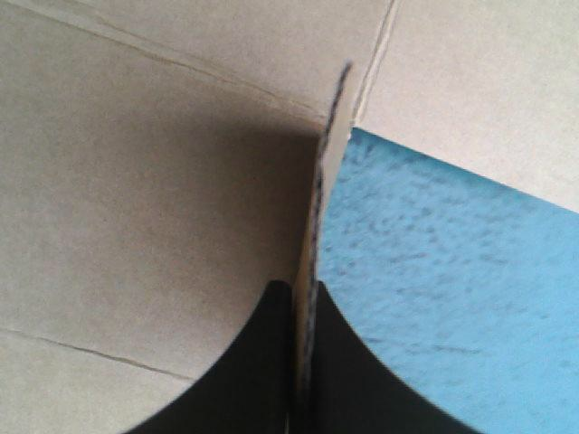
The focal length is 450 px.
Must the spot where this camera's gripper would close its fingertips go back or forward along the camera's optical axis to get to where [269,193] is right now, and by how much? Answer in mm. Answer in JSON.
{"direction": "forward", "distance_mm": 67}

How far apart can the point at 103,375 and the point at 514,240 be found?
19.8 cm

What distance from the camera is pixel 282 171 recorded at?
18.8 cm

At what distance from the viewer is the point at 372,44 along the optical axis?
0.183 m

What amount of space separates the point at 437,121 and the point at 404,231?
0.168 ft

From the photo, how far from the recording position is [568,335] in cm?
24.2

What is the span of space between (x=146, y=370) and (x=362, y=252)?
0.108 m

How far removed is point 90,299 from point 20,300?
2.6cm

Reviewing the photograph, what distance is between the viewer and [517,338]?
0.235 m

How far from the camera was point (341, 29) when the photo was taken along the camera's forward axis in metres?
0.179

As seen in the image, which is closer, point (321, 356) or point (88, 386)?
point (321, 356)

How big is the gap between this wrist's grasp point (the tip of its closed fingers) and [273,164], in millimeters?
79

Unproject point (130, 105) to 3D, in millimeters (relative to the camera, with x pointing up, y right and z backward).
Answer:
(34, -60, -170)

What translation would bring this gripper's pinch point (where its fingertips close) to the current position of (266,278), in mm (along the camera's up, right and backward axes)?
(-5, -11, -75)

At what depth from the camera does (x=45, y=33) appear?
0.522ft

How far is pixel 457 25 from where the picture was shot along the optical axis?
0.188 metres

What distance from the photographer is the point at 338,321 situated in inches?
3.76

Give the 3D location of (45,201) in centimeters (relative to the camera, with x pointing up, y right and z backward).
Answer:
(-0.2, -9.3, -17.2)

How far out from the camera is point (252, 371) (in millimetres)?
77

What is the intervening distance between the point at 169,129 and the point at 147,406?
0.123 meters

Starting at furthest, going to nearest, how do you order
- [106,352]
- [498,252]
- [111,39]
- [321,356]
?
1. [498,252]
2. [106,352]
3. [111,39]
4. [321,356]

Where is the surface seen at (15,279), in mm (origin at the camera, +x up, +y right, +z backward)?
(-33, -106, -176)

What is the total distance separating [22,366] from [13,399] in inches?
0.61

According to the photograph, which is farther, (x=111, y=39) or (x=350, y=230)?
(x=350, y=230)

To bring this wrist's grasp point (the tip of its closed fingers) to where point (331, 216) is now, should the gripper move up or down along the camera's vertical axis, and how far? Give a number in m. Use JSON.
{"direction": "up", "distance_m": 0.023}

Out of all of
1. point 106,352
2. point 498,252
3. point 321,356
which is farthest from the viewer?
point 498,252

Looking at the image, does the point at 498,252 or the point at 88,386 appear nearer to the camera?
the point at 88,386
